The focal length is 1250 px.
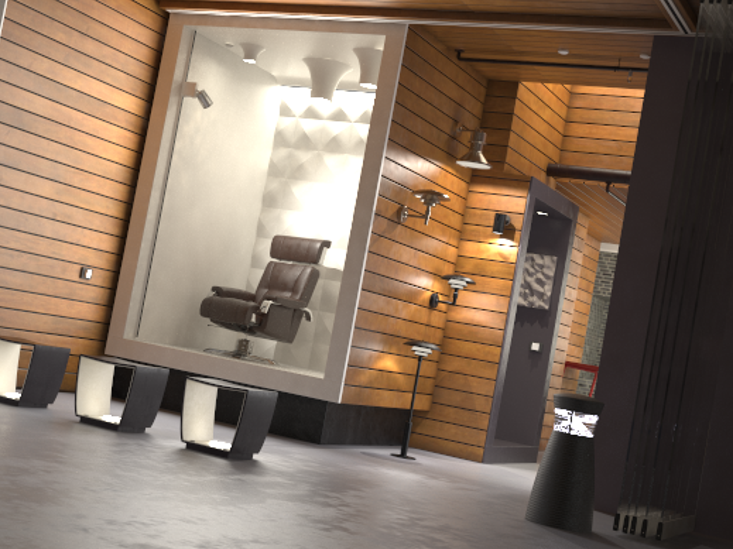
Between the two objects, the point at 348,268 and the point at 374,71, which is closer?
the point at 348,268

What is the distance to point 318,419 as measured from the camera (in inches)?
349

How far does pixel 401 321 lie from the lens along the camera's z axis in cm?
939

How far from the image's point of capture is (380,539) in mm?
4977

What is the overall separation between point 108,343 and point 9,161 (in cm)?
181

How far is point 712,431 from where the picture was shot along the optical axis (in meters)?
7.72

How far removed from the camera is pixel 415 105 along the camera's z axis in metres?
9.08

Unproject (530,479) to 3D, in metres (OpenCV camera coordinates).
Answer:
(1.20, 1.50, 9.31)

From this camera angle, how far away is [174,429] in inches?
311

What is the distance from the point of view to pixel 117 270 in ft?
31.2

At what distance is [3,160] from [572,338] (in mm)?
8533

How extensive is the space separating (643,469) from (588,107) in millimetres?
5363

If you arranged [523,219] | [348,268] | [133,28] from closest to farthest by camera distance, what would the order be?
[348,268] → [133,28] → [523,219]

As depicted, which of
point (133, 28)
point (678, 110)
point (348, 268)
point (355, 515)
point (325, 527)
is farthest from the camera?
point (133, 28)

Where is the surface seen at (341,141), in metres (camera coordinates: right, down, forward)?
(-0.22, -1.14, 10.73)

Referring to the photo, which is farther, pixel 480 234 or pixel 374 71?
pixel 480 234

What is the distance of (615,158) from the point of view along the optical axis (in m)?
11.2

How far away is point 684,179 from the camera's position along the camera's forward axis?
6.81 m

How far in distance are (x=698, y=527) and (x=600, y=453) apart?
717 mm

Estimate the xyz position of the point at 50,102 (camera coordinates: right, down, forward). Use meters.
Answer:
(-2.19, -1.19, 8.54)

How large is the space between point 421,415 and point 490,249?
1.46m

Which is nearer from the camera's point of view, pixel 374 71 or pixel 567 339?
pixel 374 71

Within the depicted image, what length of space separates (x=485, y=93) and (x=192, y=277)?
111 inches
